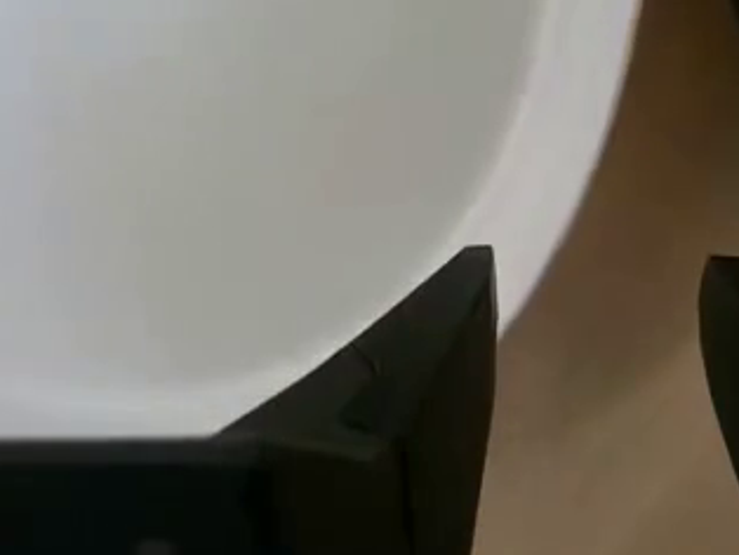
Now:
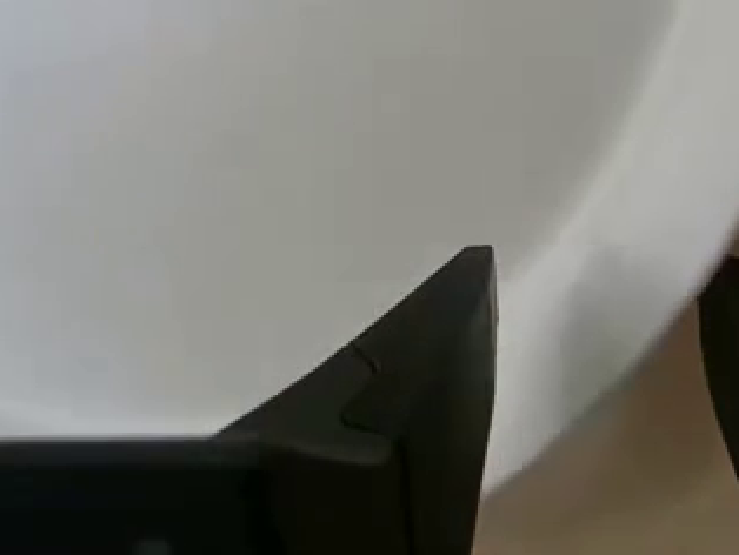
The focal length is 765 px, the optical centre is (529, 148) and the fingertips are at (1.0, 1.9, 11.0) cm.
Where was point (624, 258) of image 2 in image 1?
[527, 214]
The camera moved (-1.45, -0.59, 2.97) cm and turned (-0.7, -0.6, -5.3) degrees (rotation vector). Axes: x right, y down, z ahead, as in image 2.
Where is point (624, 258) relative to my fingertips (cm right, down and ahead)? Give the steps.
Same point in image 1: (527, 214)
Lens distortion: small
Without the rotation = (527, 214) rotated by (0.7, 0.6, 5.3) degrees = (529, 205)
Disparity in x = 529 − 624 = -95 px
Pixels from centre = 529 − 529 = 0 px
Depth = (focal length × move right − pixels from centre × move ahead) ÷ disparity = (765 × (-1.45) − 0 × 2.97) ÷ (-95) = (-1109.25 − 0) ÷ (-95) = -1109.25 ÷ (-95) = 11.7 cm
Right of the camera = (x − centre x) × depth ÷ focal length = (624 − 529) × 11.7 ÷ 765 = 1.5 cm
Down from the camera = (y − centre y) × depth ÷ focal length = (258 − 148) × 11.7 ÷ 765 = 1.7 cm
Offset = (right, down, depth) − fingertips = (1.5, 1.7, 11.7) − (1.0, 1.9, 11.0) = (0.5, -0.2, 0.7) cm
If I closed now, would that point be between the fingertips? maybe
